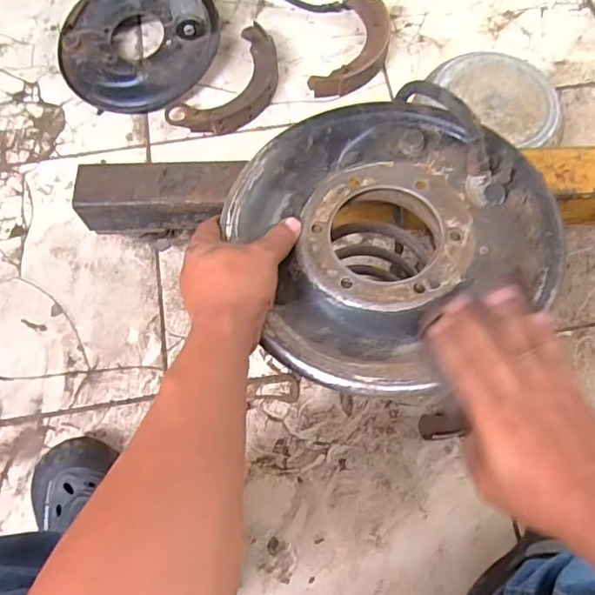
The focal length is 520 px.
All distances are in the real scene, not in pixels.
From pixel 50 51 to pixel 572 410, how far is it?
937 millimetres

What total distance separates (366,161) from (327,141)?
0.041 m

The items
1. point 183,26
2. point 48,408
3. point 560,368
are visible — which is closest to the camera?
point 560,368

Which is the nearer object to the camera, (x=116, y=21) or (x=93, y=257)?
(x=93, y=257)

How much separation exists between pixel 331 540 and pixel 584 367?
0.407 m

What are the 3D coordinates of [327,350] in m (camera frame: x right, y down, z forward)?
(0.023, 0.040, 0.391)

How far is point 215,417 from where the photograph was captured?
0.299m

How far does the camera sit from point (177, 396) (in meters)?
0.292

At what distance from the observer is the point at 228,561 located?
0.251m

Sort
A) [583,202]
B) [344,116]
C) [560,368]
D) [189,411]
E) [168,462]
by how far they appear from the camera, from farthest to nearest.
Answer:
1. [583,202]
2. [344,116]
3. [560,368]
4. [189,411]
5. [168,462]

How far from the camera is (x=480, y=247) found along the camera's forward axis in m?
0.414

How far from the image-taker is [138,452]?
0.867 feet

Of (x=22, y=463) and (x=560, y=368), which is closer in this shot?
(x=560, y=368)

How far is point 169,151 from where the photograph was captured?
82.1 centimetres

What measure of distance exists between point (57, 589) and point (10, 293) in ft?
2.042

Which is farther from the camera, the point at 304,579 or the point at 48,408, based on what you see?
the point at 48,408

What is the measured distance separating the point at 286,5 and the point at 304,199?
0.605m

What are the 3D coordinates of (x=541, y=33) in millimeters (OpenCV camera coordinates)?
(415, -449, 884)

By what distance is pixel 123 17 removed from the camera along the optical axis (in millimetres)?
863

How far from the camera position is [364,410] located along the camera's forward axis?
682mm

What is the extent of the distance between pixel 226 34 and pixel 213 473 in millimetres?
824

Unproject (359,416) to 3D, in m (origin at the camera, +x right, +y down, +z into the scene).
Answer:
(0.081, 0.155, 0.679)

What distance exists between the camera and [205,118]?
804 millimetres
